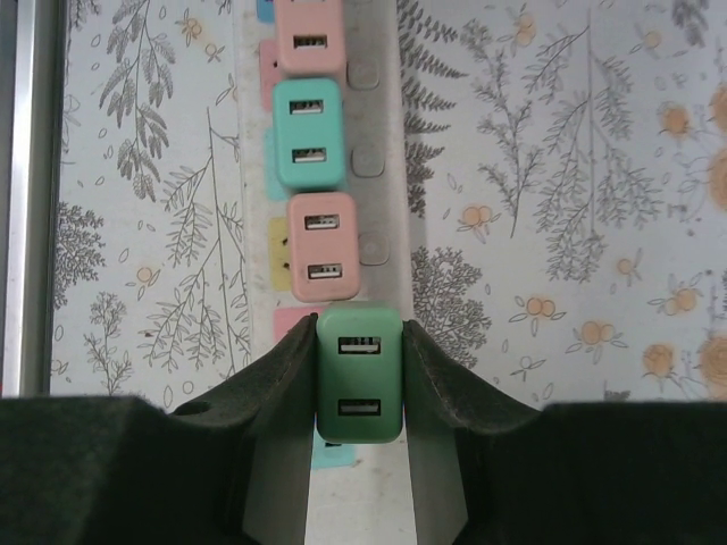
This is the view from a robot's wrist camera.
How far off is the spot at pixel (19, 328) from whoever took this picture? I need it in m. Depth: 0.22 metres.
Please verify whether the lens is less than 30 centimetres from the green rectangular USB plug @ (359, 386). yes
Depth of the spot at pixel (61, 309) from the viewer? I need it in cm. Maybe 23 centimetres.
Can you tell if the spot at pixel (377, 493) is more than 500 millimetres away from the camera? no
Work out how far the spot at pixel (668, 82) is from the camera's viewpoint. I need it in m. 0.26 metres, roughly.
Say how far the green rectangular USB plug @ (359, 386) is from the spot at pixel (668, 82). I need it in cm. It's about 26 centimetres.
